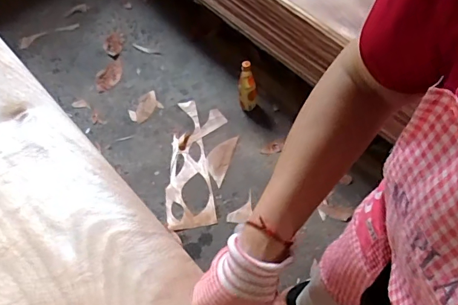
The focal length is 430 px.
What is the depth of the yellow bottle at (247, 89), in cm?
156.0
